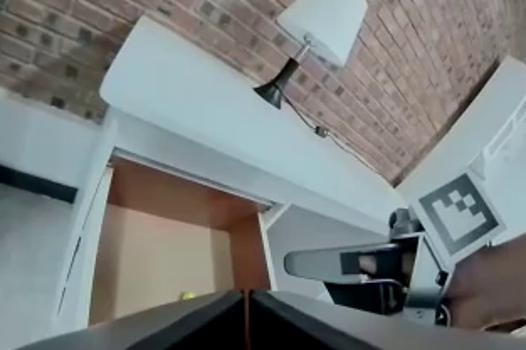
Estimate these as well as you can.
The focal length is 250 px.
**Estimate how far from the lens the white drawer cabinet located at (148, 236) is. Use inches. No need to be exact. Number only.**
17

